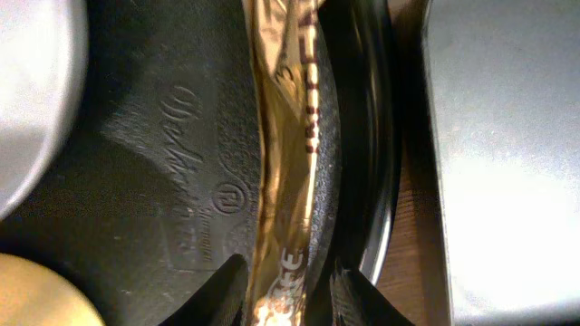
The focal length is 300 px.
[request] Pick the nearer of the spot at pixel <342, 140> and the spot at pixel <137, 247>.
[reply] The spot at pixel <342, 140>
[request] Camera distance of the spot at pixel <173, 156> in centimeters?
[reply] ~11.8 cm
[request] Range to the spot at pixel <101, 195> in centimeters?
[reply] ~12.3 cm
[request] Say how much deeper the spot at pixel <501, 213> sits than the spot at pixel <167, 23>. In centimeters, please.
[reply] ~2.1 cm
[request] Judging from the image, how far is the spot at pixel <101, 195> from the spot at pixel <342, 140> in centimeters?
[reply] ~10.2 cm
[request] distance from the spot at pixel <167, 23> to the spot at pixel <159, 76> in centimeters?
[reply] ~1.9 cm
